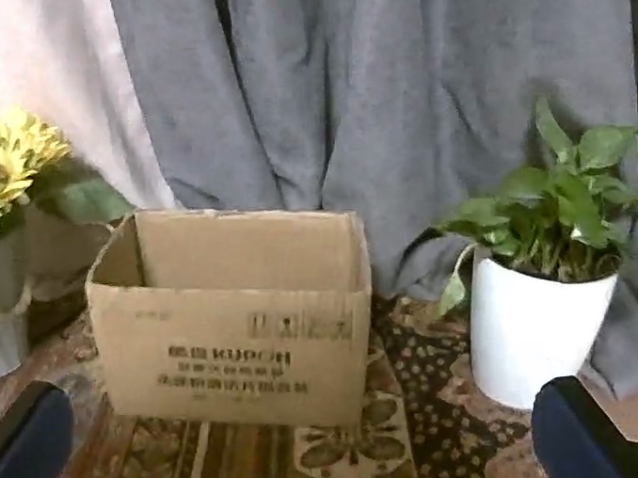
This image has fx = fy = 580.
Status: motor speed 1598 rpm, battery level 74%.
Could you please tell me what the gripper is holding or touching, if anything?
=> Nothing; it appears empty
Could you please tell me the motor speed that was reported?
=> 1598 rpm
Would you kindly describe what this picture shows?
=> An open cardboard box sits on a patterned cloth between yellow flowers and a leafy plant in a white pot, with a grey curtain behind and two dark gripper fingertips at the lower edges.
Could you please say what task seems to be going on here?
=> No clear task is under way, though the empty gripper is facing an open box.
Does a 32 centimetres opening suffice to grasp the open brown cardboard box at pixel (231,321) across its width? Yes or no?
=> Yes.
